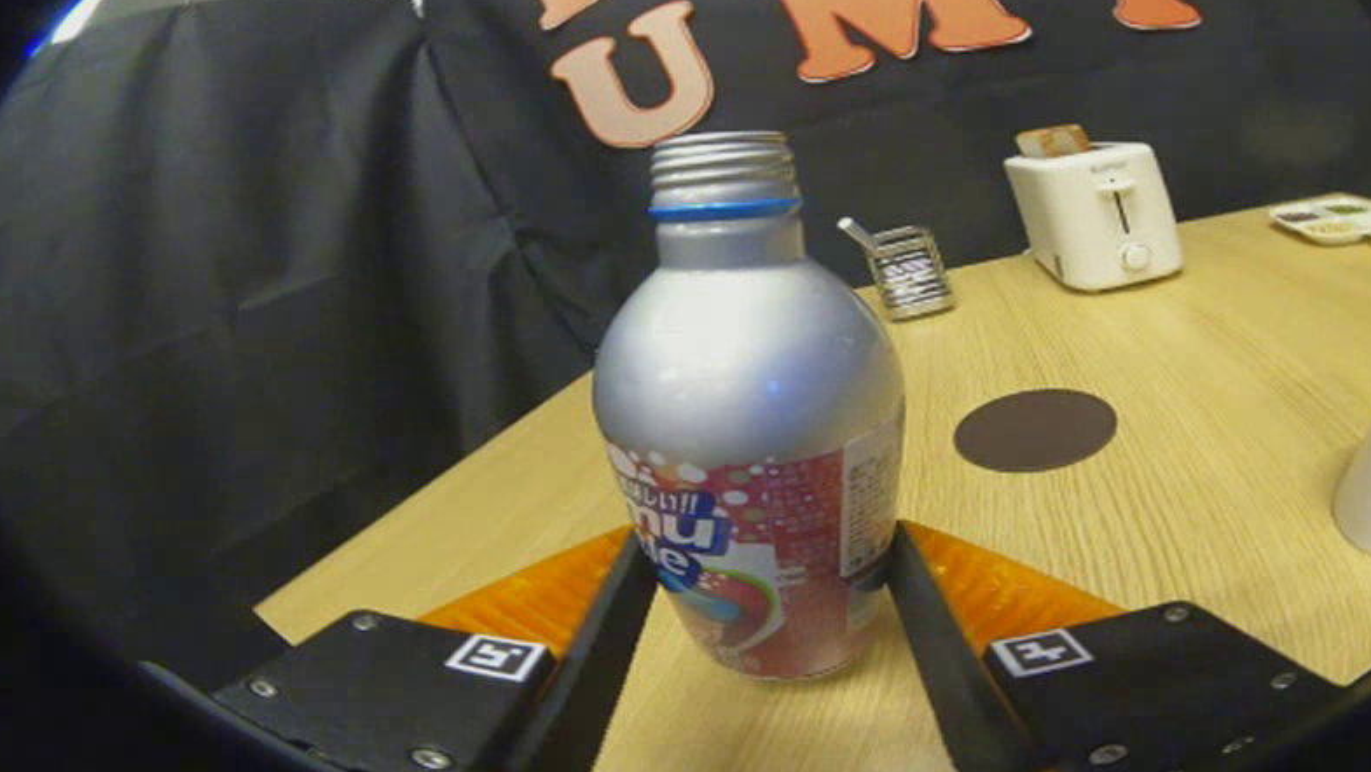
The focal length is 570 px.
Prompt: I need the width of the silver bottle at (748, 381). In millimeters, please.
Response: Best guess: 62 mm.

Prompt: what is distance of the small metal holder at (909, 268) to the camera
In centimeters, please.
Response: Depth: 59.8 cm.

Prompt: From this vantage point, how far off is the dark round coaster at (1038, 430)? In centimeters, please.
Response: Around 29.3 cm.

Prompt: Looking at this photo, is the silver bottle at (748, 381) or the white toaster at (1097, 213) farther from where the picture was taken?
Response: The white toaster.

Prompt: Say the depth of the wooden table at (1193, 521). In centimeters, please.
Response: The depth is 17.5 cm.

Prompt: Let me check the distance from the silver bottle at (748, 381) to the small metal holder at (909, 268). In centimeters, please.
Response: Roughly 53.6 cm in a straight line.

